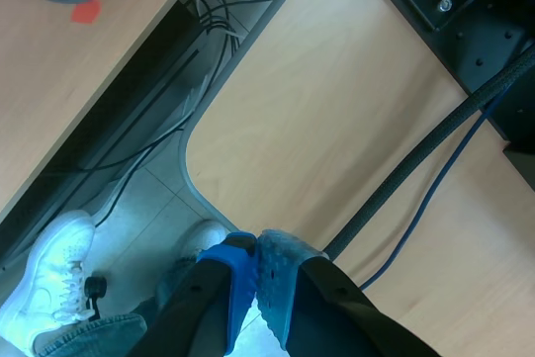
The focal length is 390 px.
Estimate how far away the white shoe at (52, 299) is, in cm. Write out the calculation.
Physical size ≈ 24.8 cm
Opposite edges: (24, 352), (93, 224)
Size in the image = √((93 - 24)² + (352 - 224)²) = 145 px
Depth = focal length × physical size / size in the image = 390 × 24.8 / 145 = 66.7 cm
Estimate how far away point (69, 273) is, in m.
0.663
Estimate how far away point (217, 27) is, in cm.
84.0
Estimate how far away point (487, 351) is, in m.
0.438
